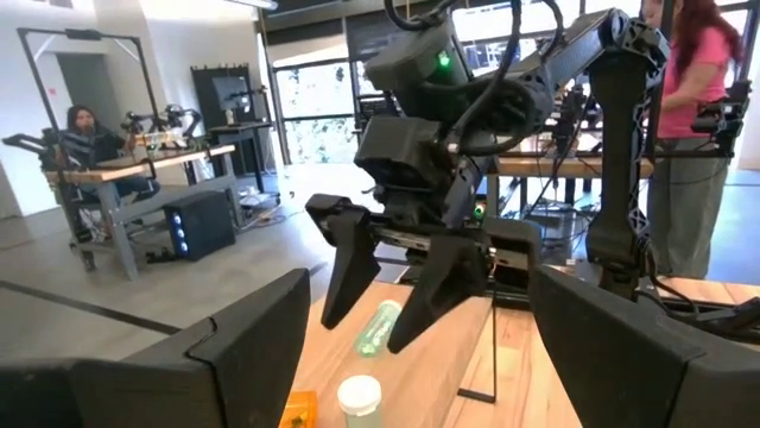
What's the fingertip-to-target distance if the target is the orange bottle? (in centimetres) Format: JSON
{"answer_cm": 24.2}
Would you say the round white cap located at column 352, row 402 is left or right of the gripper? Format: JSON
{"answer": "left"}
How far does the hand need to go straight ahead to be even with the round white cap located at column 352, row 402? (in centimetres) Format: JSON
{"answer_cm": 11.8}
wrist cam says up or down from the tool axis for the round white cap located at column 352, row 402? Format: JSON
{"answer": "down"}
